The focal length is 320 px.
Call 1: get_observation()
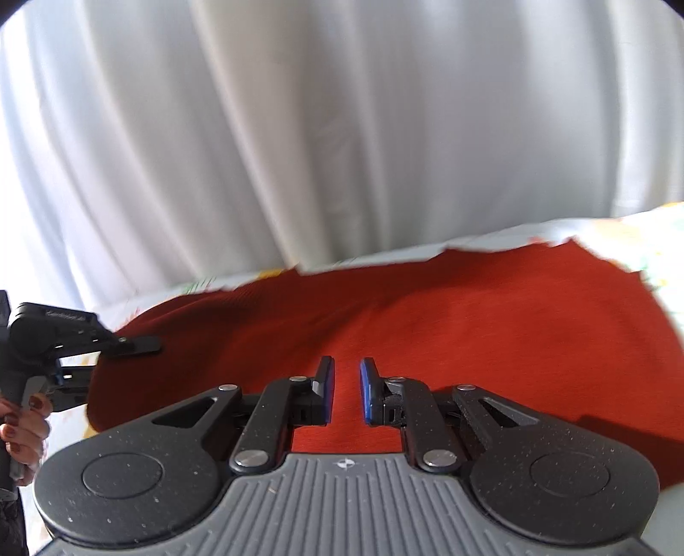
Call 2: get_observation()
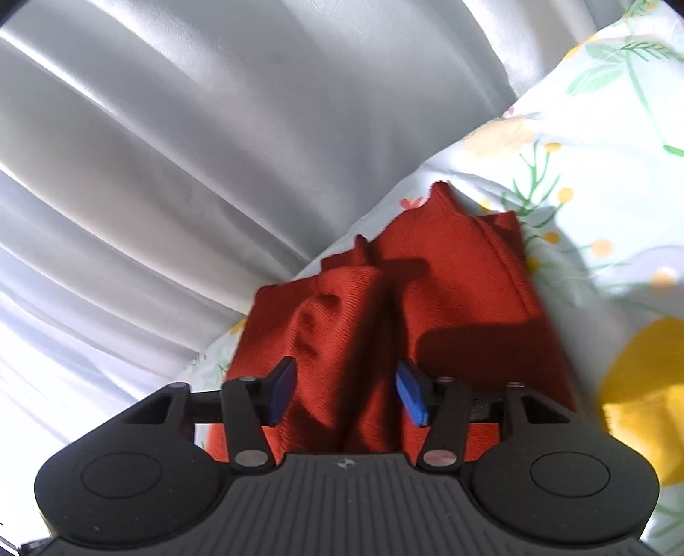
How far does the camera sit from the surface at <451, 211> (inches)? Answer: The depth is 8.0 inches.
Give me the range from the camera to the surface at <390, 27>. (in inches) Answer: I'd say 8.9 inches.
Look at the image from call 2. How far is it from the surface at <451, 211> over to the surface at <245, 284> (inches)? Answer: 13.2 inches or so.
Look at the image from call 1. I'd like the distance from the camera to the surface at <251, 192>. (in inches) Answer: I'd say 15.9 inches.
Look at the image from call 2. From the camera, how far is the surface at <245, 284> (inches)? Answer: The camera is 17.8 inches from the surface at <245, 284>.
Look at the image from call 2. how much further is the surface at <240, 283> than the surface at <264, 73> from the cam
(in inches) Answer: About 7.6 inches.
